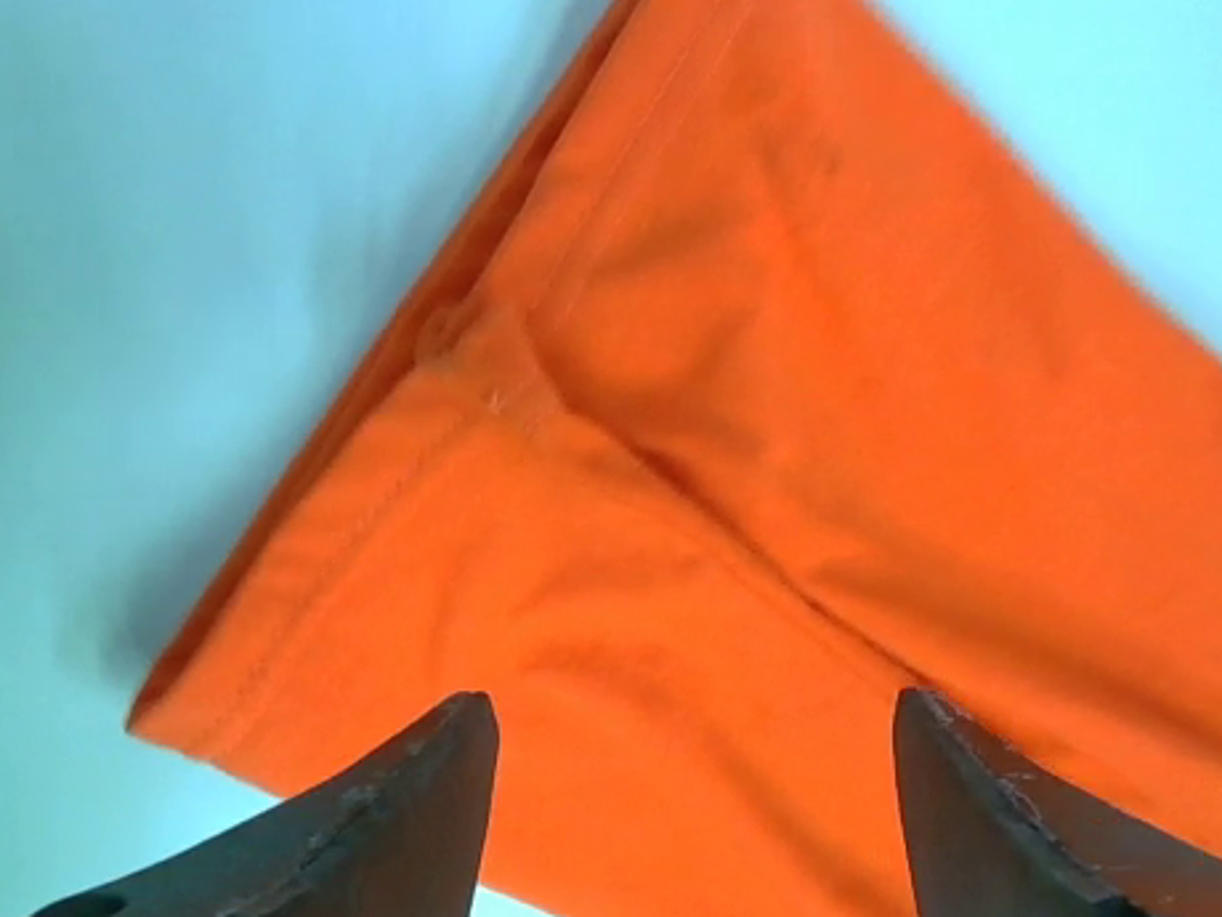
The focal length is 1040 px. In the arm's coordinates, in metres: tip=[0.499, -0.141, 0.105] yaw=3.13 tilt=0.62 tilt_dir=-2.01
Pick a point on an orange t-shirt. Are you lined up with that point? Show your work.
Orange t-shirt: at (761, 423)
Where the gripper would land, going straight down: (573, 551)
Offset right in the image ≈ 0.040 m
Offset up in the image ≈ 0.025 m
Image right, in the arm's axes = (cos(yaw), sin(yaw)) = (cos(3.13), sin(3.13)) = (-1.000, 0.012)
Image up, in the arm's axes = (-sin(yaw), cos(yaw)) = (-0.012, -1.000)
Move = offset right · image right + offset up · image up = 0.040 · (-1.000, 0.012) + 0.025 · (-0.012, -1.000) = (-0.040, -0.025) m
New position = tip + move = (0.499, -0.141) + (-0.040, -0.025) = (0.459, -0.166) m
Distance to move = √((-0.040)² + (-0.025)²) = 0.047 m
Lined up (within 0.02 m)? 0.047 ≥ 0.02, so no
